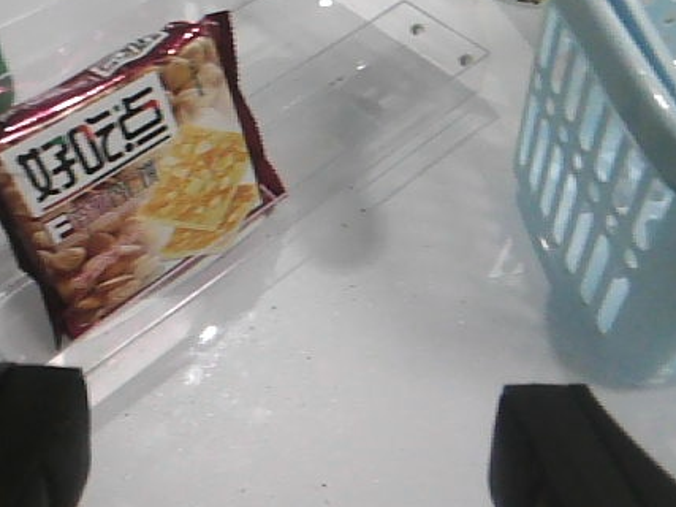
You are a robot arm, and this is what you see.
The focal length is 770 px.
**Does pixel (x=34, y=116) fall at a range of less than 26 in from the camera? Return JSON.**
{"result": true}

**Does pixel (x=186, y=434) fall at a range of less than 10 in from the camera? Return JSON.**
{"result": false}

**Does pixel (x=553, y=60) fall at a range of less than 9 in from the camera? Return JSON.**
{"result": false}

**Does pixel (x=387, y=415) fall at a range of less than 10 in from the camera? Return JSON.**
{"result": false}

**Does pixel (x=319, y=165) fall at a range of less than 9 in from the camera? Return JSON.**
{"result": false}

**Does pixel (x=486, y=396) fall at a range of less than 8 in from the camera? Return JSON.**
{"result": false}

